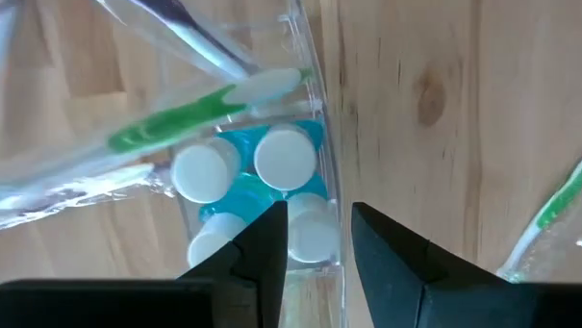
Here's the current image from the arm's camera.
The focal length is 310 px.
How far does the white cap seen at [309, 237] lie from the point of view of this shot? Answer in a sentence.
The depth is 11.9 cm.
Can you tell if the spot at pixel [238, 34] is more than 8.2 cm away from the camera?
Yes
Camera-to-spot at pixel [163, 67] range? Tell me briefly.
Somewhere near 20.0 cm.
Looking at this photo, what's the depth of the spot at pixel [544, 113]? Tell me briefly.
Around 19.5 cm.
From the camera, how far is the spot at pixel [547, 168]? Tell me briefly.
Roughly 20.3 cm.
